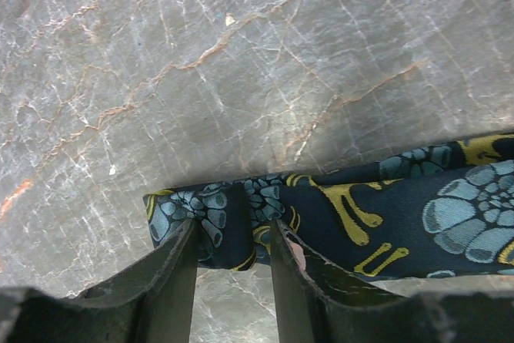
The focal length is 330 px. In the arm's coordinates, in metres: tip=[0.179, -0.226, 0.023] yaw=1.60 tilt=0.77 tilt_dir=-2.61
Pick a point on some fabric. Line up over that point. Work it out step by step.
Fabric: at (444, 211)
Going straight down, the gripper lands at: (233, 227)
Offset right in the picture ≈ 0.081 m
Offset up in the picture ≈ 0.017 m
Picture right, in the arm's axes = (cos(yaw), sin(yaw)) = (cos(1.60), sin(1.60)) = (-0.029, 1.000)
Picture up, in the arm's axes = (-sin(yaw), cos(yaw)) = (-1.000, -0.029)
Move = offset right · picture right + offset up · picture up = 0.081 · (-0.029, 1.000) + 0.017 · (-1.000, -0.029) = (-0.019, 0.081) m
Target = tip + move = (0.179, -0.226) + (-0.019, 0.081) = (0.160, -0.145) m
Length of the move = √((-0.019)² + 0.081²) = 0.083 m
Lined up already (within 0.02 m)? 0.083 ≥ 0.02, so no
